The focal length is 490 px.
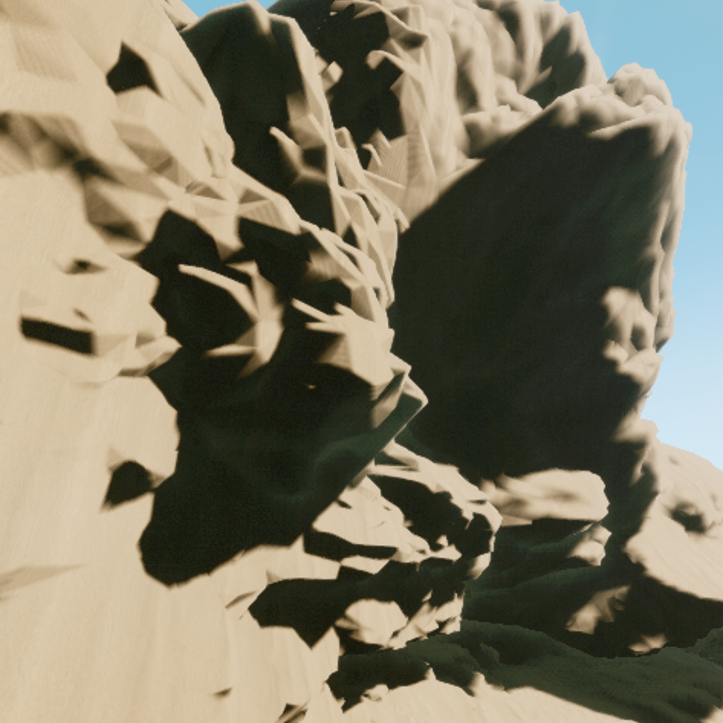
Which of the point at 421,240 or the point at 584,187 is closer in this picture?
the point at 421,240

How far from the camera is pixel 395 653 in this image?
19620mm

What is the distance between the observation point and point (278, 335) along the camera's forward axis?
1072cm

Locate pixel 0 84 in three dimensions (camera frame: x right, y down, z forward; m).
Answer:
(-4.81, -3.70, 6.19)

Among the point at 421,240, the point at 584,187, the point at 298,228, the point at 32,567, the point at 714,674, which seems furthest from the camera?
the point at 714,674

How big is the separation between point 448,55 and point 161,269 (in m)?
19.2

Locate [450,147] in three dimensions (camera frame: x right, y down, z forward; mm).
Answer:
(3963, -9668, 21675)

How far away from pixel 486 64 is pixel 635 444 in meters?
22.1

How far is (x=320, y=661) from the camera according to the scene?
44.9ft

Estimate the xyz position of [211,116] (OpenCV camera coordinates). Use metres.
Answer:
(-3.32, -5.44, 10.47)

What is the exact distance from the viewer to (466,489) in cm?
2080

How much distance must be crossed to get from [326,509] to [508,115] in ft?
67.9

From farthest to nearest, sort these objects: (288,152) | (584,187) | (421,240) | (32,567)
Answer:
(584,187)
(421,240)
(288,152)
(32,567)

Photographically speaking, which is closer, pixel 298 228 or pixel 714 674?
pixel 298 228

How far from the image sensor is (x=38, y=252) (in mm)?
7374

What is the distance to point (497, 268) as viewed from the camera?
24575 mm

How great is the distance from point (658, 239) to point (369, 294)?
23.8 metres

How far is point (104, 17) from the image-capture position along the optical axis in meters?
7.44

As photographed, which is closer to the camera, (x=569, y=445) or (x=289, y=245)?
(x=289, y=245)

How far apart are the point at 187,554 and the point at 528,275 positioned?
2070cm

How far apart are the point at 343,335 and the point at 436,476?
10367mm

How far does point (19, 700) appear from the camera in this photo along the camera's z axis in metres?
6.22

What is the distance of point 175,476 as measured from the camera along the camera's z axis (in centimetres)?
969
